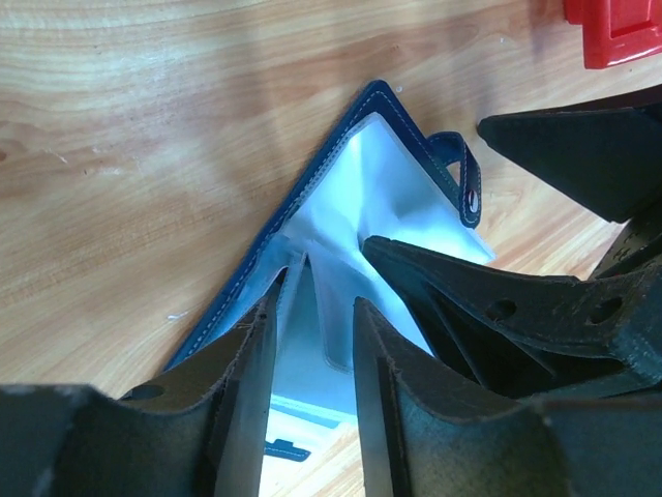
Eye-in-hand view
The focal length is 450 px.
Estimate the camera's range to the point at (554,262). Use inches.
13.3 in
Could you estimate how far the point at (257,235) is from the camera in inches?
6.6 in
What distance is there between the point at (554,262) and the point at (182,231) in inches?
11.3 in
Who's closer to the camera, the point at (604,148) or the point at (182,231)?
the point at (182,231)
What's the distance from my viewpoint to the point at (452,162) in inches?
8.1 in
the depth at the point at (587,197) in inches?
8.3 in
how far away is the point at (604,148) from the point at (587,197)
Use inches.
1.2 in
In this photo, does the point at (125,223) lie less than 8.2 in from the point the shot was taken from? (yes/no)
yes
